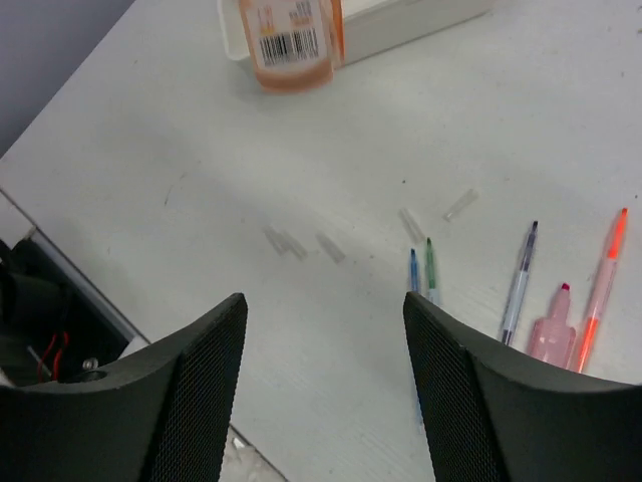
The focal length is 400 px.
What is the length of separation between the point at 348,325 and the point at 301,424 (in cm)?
8.8

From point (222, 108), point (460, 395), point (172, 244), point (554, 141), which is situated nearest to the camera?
point (460, 395)

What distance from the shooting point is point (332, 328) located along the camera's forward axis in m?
0.336

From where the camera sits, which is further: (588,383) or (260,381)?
(260,381)

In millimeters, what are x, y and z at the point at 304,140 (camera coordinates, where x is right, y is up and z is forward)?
(-25, 108, 399)

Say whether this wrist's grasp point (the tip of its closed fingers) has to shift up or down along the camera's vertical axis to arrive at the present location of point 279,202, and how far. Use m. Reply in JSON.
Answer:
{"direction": "up", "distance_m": 0.061}

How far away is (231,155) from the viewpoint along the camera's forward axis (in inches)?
16.39

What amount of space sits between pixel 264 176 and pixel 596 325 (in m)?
0.312

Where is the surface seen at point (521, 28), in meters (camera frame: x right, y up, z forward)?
(0.185, 0.211, 0.376)

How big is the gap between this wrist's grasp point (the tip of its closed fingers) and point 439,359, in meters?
0.056

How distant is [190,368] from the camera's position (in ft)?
0.298

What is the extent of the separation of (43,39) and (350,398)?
1.943 feet

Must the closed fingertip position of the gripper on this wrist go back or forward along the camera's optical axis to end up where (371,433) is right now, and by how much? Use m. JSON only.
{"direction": "forward", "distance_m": 0.155}

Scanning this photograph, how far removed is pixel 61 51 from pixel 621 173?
2.221 feet

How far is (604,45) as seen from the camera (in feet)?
1.150

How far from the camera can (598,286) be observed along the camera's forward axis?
0.957 feet

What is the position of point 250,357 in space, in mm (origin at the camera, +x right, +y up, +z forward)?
(-69, -97, 346)

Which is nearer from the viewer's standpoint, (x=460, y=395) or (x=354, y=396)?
(x=460, y=395)

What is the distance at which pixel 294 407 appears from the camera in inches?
12.78

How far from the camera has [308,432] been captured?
1.036 ft

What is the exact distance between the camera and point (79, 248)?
1.413 feet

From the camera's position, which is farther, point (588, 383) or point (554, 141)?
point (554, 141)

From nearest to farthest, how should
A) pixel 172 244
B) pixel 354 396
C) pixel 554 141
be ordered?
1. pixel 354 396
2. pixel 554 141
3. pixel 172 244

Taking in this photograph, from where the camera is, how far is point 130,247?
41.4 centimetres

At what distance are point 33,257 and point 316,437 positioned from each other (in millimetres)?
359

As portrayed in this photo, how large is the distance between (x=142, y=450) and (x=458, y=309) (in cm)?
28.3

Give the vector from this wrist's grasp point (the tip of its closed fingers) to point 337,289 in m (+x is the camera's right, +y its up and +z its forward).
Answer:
(0.009, -0.019, 0.195)
